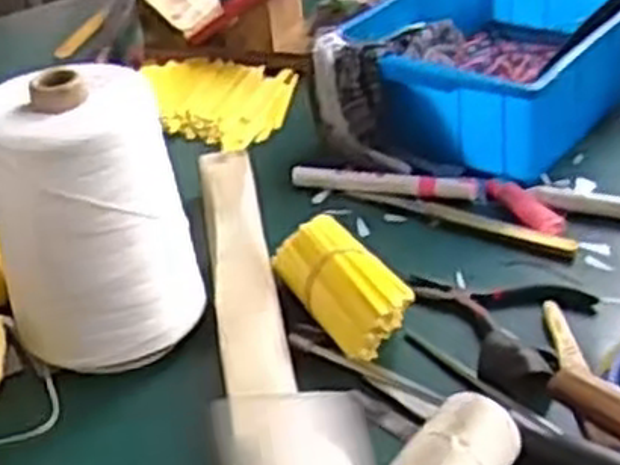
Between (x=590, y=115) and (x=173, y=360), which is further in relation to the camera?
(x=590, y=115)

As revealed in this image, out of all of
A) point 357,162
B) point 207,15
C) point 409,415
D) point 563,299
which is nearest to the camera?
point 409,415

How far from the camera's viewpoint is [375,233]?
78.1 centimetres

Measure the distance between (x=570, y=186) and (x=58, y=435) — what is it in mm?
425

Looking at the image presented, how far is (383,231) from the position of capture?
2.566 feet

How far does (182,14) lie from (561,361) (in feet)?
1.970

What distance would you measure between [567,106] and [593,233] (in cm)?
11.2

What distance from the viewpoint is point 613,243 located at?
73.7 cm

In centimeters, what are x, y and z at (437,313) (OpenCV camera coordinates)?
(8.1, 5.1, 67.1)

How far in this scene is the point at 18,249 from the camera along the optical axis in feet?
2.052

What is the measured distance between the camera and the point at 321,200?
2.725ft

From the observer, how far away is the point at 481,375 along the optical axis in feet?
2.028

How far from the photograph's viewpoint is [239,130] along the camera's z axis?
3.075ft

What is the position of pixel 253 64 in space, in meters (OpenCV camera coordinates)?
(-0.054, -0.163, 1.053)

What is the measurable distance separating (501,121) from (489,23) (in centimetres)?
34.3

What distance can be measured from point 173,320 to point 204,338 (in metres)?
0.022

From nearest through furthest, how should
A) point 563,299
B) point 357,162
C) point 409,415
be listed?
1. point 409,415
2. point 563,299
3. point 357,162

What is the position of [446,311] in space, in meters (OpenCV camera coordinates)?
(0.087, 0.050, 0.673)

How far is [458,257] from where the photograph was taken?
2.478 feet

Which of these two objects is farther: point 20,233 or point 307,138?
point 307,138

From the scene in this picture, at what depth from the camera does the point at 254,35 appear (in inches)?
41.24

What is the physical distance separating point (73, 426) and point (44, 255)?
99mm

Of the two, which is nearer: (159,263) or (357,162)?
(159,263)
